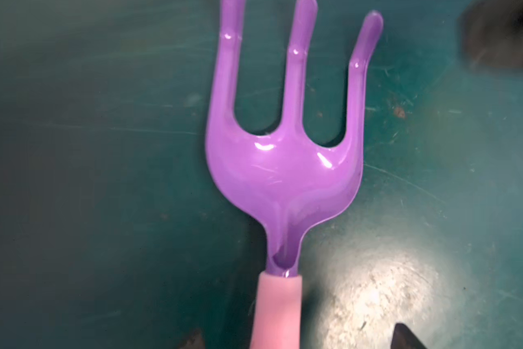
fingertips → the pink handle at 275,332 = 14 millimetres
